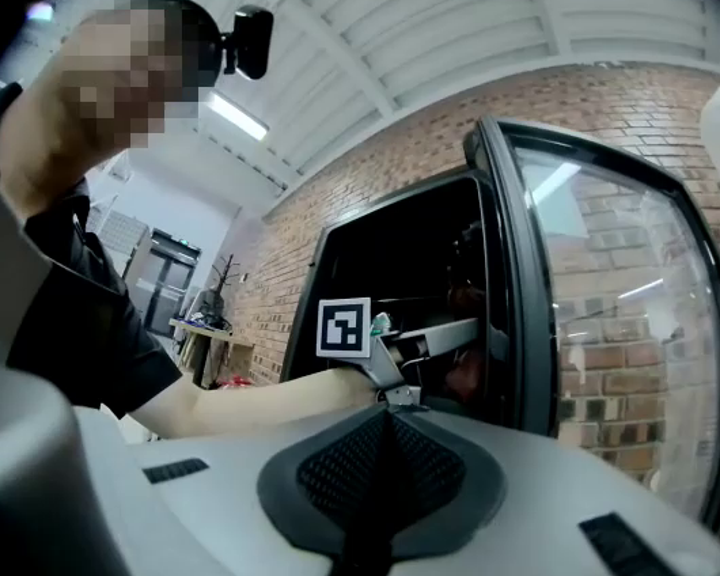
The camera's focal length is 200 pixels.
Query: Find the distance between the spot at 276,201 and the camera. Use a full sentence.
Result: The distance from the camera to the spot at 276,201 comes out to 8.3 feet.
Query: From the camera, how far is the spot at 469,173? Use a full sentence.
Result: Seen from the camera, the spot at 469,173 lies at a depth of 0.8 feet.
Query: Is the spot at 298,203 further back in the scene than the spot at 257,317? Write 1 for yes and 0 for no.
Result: 1
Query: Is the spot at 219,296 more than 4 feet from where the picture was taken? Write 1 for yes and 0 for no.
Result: 1
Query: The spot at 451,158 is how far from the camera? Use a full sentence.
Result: Along the camera's viewing axis, the spot at 451,158 is 2.6 feet out.
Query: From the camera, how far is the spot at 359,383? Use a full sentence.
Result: The distance between the lens and the spot at 359,383 is 0.7 feet.
